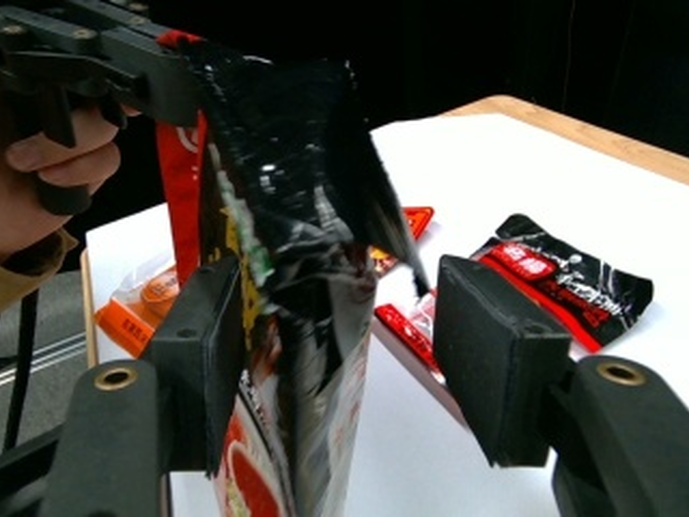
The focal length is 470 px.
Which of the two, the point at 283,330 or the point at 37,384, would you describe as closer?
the point at 283,330

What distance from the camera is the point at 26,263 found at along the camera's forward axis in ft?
0.841

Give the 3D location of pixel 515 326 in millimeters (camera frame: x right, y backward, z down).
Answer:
(26, -74, 10)

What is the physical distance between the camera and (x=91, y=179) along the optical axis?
223 mm

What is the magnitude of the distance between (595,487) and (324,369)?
51 millimetres

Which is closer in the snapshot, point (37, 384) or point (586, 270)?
point (586, 270)

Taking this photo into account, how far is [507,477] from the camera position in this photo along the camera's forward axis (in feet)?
0.827

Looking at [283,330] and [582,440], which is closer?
[582,440]

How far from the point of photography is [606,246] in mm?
385

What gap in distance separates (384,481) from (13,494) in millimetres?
228

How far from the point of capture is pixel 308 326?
3.59 inches

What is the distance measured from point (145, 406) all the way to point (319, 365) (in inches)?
1.76

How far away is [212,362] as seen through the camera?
0.068 metres

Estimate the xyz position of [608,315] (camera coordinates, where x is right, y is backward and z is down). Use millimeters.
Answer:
(169, -318, 37)

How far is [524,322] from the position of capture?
7.5 cm

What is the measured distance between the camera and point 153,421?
5.5 cm

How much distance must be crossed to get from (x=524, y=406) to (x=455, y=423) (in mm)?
219
